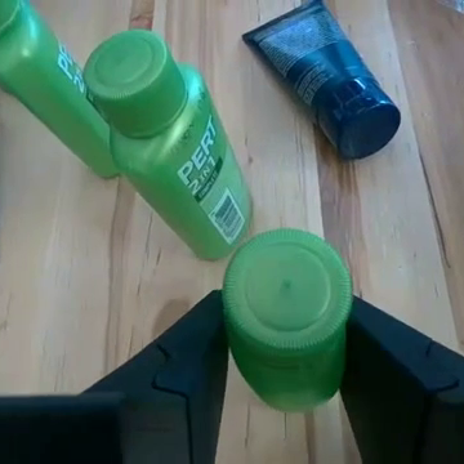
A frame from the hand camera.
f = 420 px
A grasp on the upright little green bottle requires a jaw opening of about 0.024 m.
From where the picture was taken, the upright little green bottle is about 0.079 m away.
